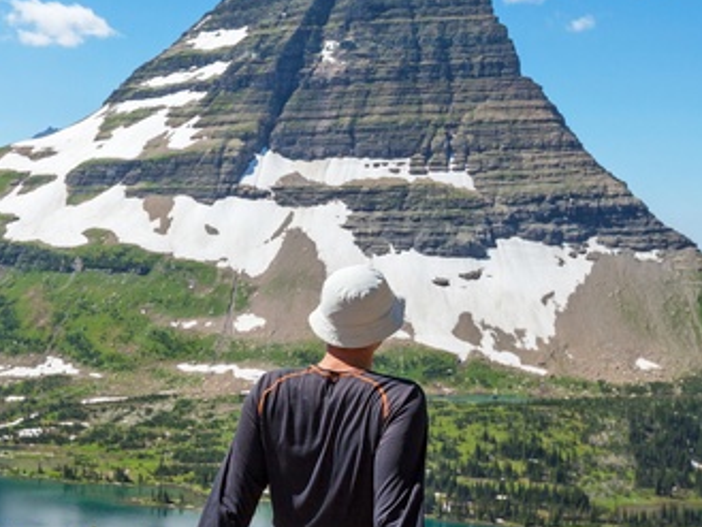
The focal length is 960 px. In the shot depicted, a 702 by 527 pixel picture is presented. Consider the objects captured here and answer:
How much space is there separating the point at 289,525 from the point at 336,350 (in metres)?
1.64

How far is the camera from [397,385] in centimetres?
798

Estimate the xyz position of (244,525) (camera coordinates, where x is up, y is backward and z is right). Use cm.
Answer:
(-228, -821, -93)

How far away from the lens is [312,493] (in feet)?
27.0

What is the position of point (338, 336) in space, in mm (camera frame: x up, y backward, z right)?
(-623, -8074, -123)

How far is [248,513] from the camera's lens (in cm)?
838

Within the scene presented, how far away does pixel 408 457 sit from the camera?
308 inches

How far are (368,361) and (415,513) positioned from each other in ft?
4.32

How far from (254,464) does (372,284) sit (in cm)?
189

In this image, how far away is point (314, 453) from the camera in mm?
8186

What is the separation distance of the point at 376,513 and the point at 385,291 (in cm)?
180

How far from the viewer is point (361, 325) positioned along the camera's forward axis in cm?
803

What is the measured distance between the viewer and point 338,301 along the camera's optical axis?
795 centimetres

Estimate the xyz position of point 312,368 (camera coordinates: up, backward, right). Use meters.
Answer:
(-0.91, -8.26, -0.34)

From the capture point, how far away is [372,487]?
8071 millimetres

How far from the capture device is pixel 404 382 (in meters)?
7.75
